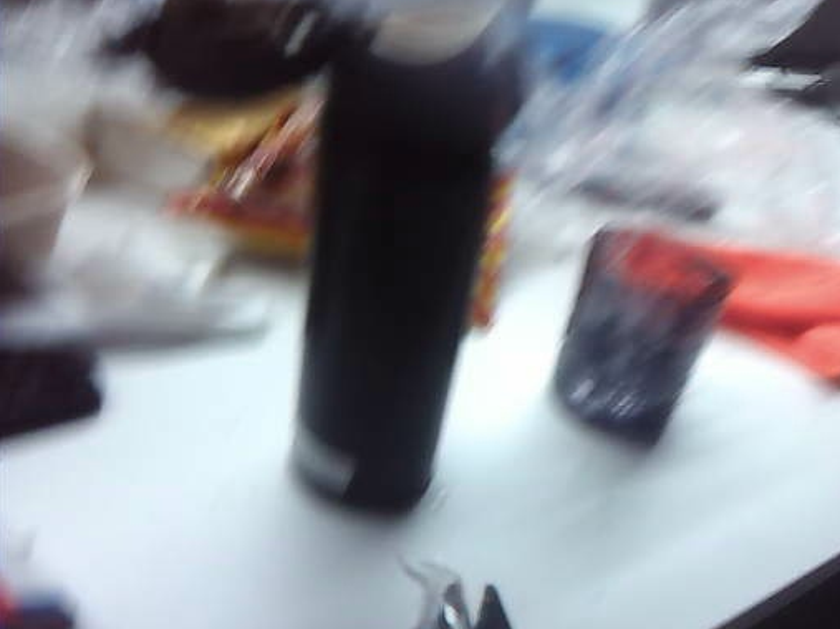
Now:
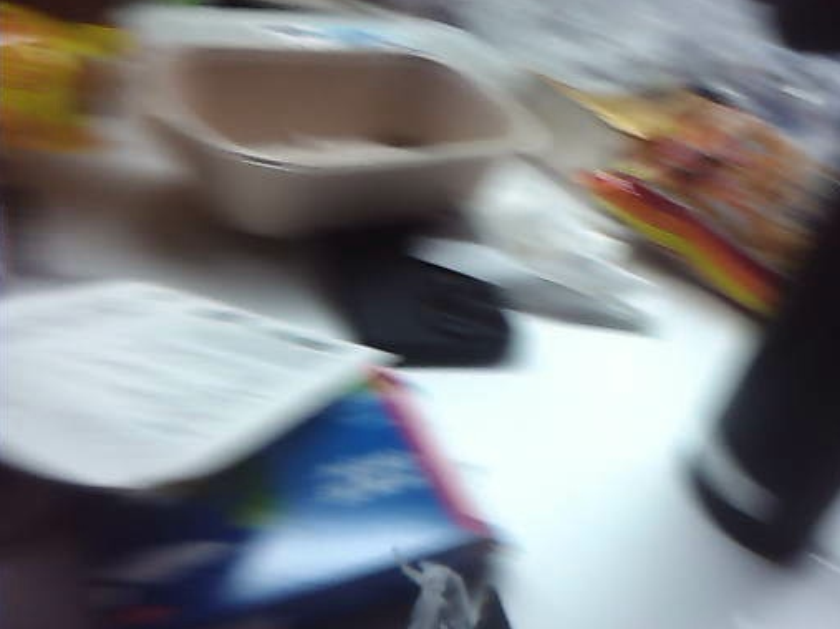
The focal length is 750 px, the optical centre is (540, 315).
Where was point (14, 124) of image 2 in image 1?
out of view
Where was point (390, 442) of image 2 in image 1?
out of view
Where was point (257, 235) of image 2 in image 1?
out of view
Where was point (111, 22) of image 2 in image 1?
out of view
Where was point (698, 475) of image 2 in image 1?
[307, 464]
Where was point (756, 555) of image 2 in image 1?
[373, 514]
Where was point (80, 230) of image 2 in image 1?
out of view
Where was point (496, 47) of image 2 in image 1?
[33, 84]
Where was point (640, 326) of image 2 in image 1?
[251, 335]
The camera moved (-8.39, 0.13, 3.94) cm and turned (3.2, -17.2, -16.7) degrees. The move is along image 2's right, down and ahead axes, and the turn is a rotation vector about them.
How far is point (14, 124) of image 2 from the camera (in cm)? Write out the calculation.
Match in image 1: out of view, so can't triangulate
Estimated depth ~ 27.4 cm
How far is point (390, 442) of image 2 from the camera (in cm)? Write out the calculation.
Match in image 1: out of view, so can't triangulate
Estimated depth ~ 24.6 cm
